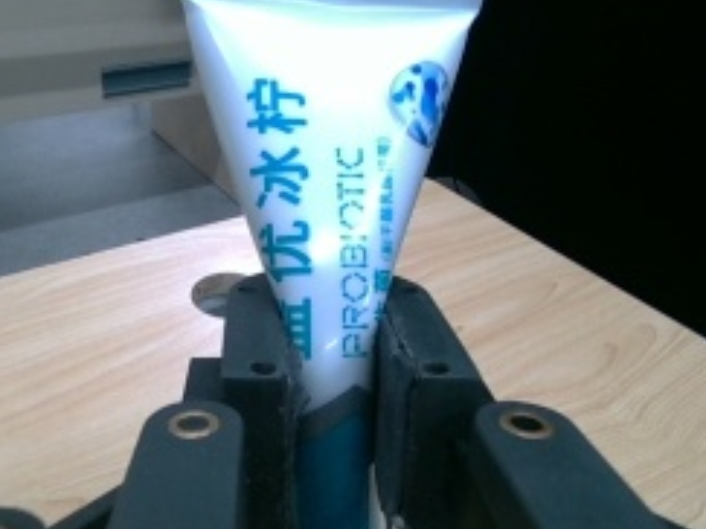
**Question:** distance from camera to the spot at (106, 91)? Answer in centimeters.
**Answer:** 134.5

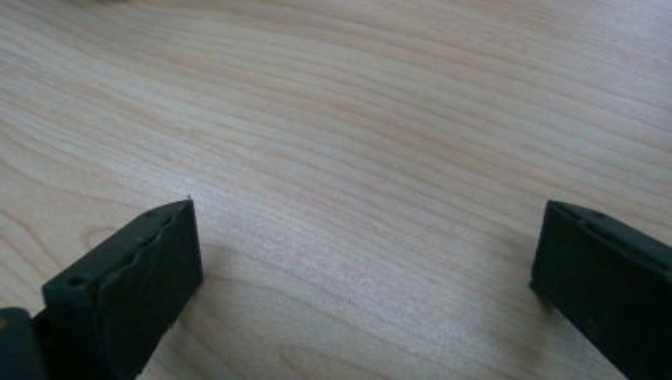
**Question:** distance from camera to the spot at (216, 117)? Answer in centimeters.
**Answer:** 12.1

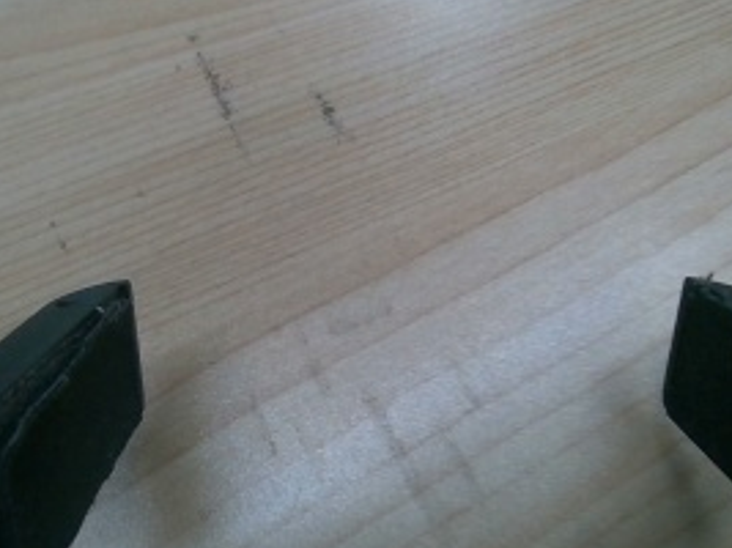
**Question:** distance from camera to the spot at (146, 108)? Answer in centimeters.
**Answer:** 13.5

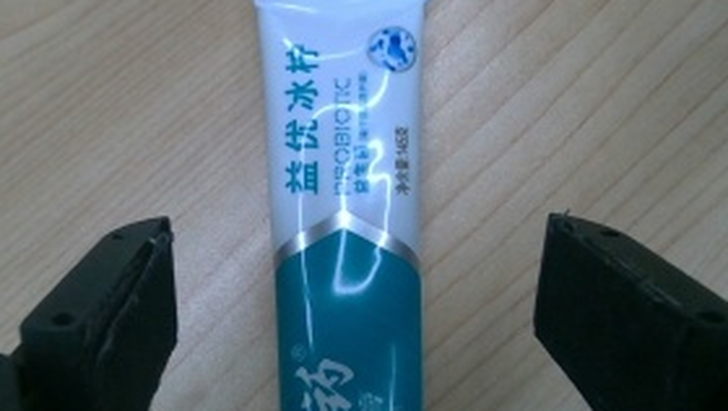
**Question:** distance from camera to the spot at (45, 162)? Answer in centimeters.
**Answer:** 15.1

